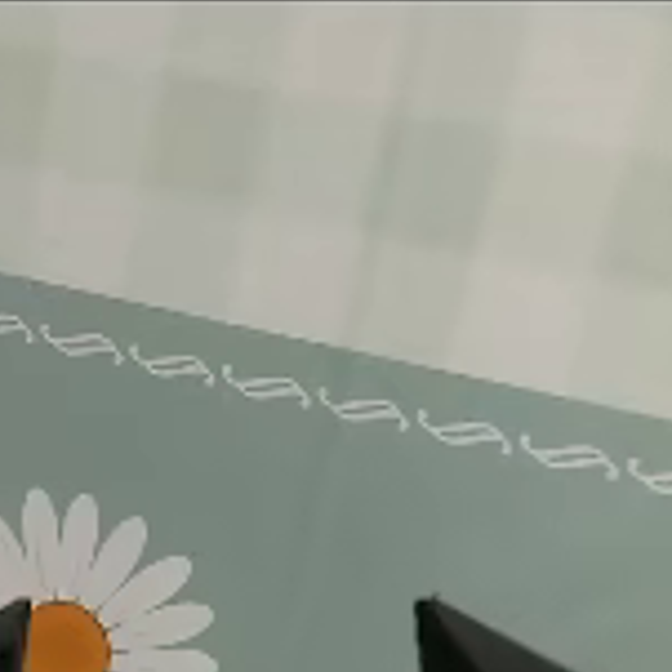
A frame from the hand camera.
Give me the range from the camera to the point at (2, 554).
about 38.6 cm
Say the depth of the point at (313, 211).
about 36.6 cm
Does the point at (287, 318) lie beyond 20 cm of the camera? (Y/N)
Y
Distance of the point at (113, 660) from the lens?
about 37.9 cm
The point at (189, 411) — depth?
about 37.6 cm
I'd like the distance from the camera to the point at (634, 393).
about 35.5 cm
